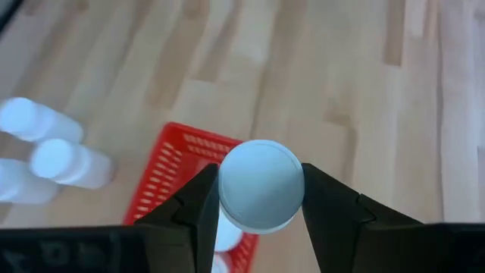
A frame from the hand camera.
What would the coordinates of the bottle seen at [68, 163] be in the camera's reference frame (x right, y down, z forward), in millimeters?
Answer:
(-151, 25, 213)
